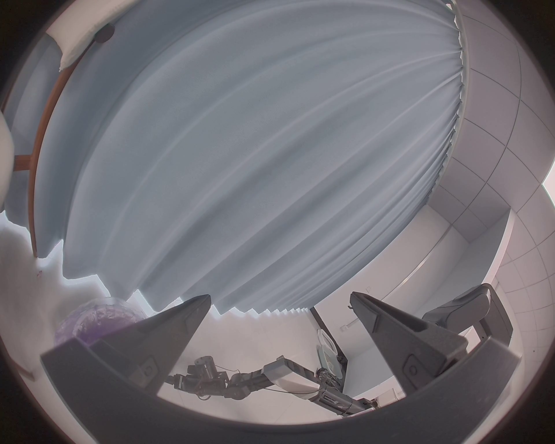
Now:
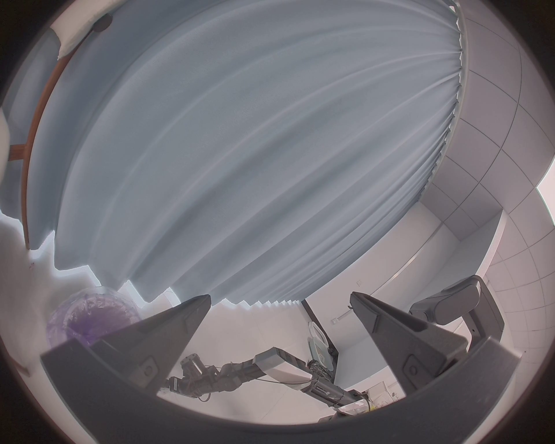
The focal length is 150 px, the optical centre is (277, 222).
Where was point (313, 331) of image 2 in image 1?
[322, 339]
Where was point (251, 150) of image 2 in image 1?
[261, 162]
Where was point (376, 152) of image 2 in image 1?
[384, 159]
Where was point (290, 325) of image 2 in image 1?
[299, 333]
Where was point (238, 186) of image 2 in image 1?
[249, 198]
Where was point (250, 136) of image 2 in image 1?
[261, 149]
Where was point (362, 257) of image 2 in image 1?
[371, 263]
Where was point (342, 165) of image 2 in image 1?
[351, 173]
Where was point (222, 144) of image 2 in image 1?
[233, 157]
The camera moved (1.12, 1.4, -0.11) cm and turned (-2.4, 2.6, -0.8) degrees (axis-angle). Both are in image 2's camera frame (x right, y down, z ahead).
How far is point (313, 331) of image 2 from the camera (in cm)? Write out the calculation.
Match in image 1: (322, 339)
Lens distortion: too large to triangulate
Estimated depth ≈ 177.2 cm
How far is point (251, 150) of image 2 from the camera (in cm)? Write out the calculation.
Match in image 1: (261, 162)
Lens distortion: too large to triangulate
Estimated depth ≈ 35.8 cm
